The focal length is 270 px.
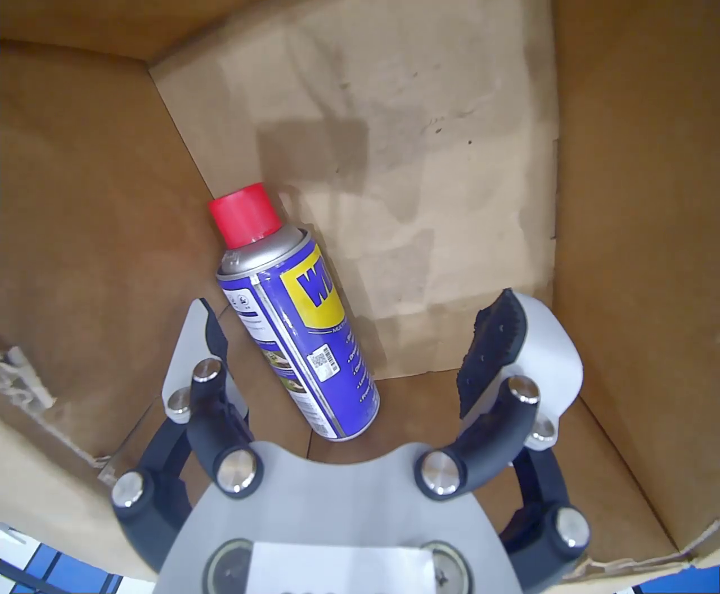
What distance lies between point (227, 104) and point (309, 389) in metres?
0.19

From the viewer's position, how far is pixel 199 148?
0.549 feet

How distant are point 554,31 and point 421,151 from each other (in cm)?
8.9

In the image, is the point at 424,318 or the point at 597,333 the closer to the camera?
the point at 597,333

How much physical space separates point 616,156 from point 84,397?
0.24 meters

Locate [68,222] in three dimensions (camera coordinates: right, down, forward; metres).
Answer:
(-0.106, -0.025, 0.095)

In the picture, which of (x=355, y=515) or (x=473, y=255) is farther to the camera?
(x=473, y=255)

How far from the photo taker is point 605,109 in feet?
0.35

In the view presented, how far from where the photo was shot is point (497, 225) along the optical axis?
17.9cm

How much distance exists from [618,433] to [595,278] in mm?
102

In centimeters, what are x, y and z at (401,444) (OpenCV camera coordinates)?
(4.1, 12.3, 20.9)

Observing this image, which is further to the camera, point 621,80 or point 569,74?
point 569,74

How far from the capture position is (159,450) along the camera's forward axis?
0.08 m

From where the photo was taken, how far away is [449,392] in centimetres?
23.4

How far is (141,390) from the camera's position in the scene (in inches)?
4.25

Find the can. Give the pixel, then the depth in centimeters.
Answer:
(297,333), 16.0 centimeters

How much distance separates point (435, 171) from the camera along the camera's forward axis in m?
0.17

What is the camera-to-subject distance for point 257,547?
0.148 feet
